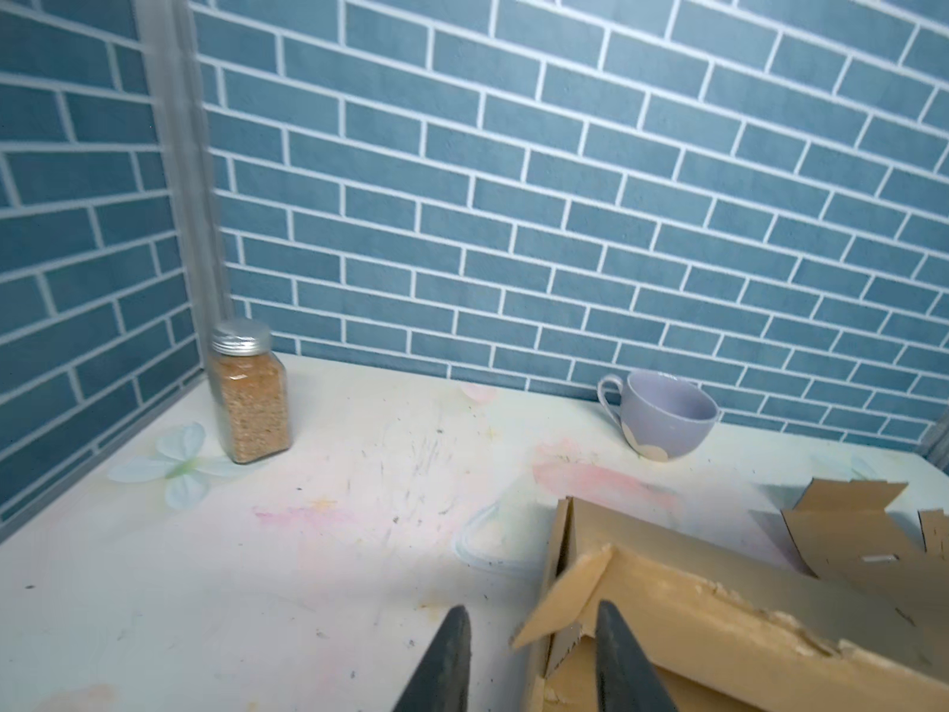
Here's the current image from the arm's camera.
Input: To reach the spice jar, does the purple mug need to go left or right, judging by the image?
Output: left
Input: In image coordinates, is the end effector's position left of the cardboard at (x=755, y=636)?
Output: yes
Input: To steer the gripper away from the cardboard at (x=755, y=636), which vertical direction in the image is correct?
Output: up
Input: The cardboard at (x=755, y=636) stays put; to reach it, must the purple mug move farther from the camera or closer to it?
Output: closer
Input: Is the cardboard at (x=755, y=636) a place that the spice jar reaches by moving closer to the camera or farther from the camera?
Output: closer
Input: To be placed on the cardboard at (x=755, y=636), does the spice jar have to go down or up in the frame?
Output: down
